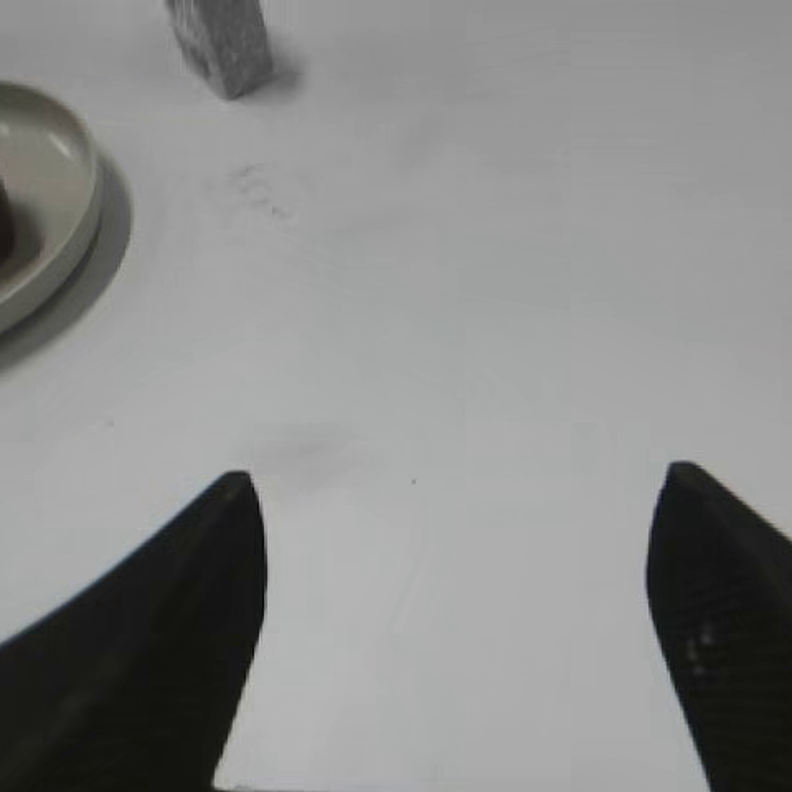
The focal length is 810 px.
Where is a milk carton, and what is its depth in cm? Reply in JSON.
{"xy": [220, 43], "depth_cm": 45.9}
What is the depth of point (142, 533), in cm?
32.7
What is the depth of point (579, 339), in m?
0.368
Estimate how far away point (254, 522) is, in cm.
11.4
